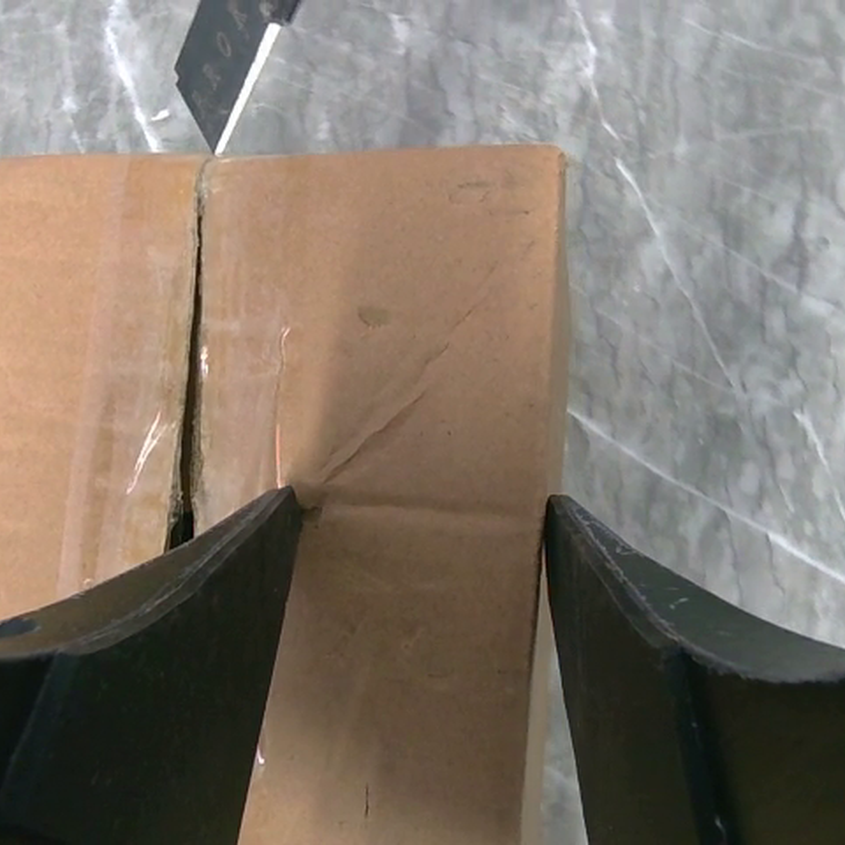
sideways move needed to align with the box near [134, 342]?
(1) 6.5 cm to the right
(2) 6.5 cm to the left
2
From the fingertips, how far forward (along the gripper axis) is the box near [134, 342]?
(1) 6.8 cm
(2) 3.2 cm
2
